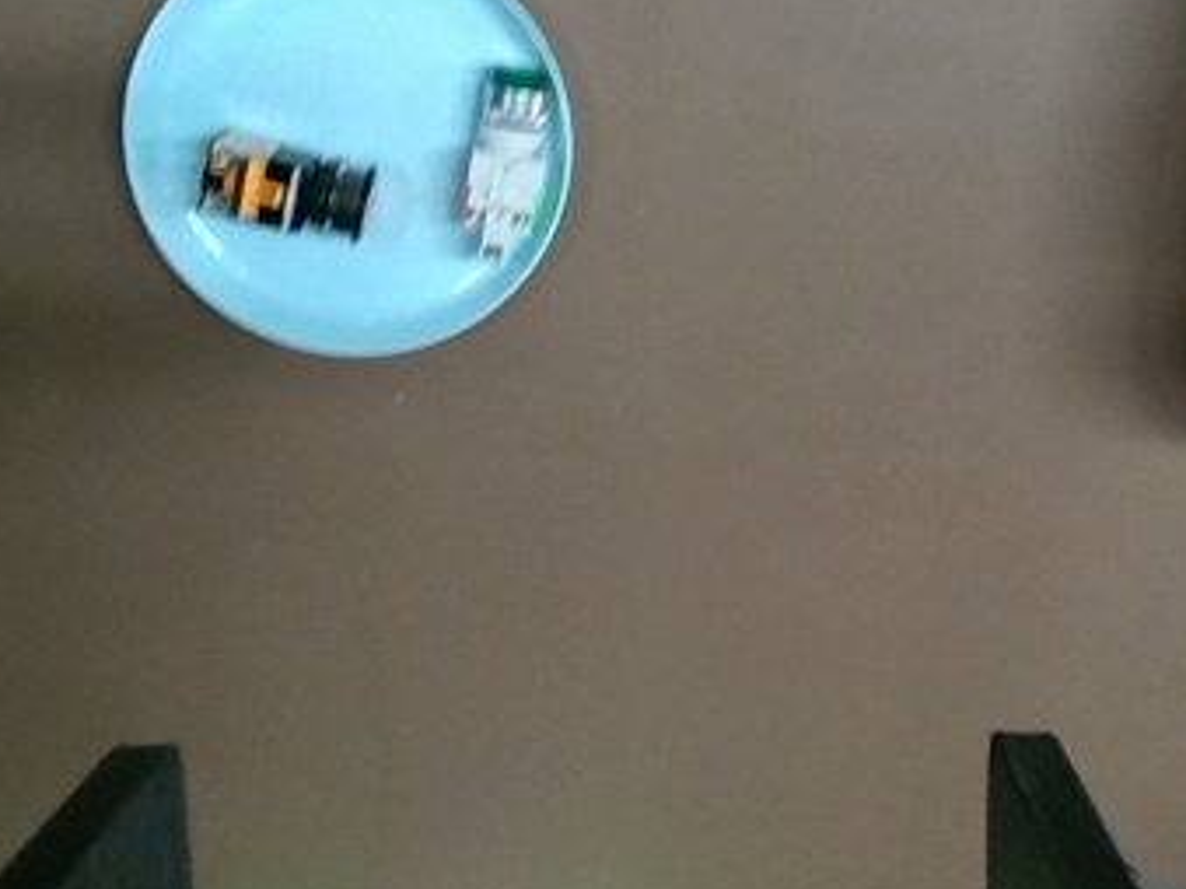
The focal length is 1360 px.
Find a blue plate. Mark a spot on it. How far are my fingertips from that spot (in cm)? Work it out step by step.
Where the fingertips would meet: at (598, 766), depth ≈ 16.4 cm
Blue plate: at (348, 36), depth ≈ 56.7 cm
Ahead = object depth - fingertip depth = 56.7 - 16.4 = 40.3 cm
Right of the fingertips ≈ -13.0 cm
Down from the fingertips ≈ -15.3 cm
Straight-line distance = sqrt(ahead^2 + right^2 + down^2) = sqrt(40.3^2 + (-13.0)^2 + (-15.3)^2) = 45.0 cm
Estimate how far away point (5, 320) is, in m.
0.591
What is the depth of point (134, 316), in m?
0.596
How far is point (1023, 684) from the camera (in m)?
0.689
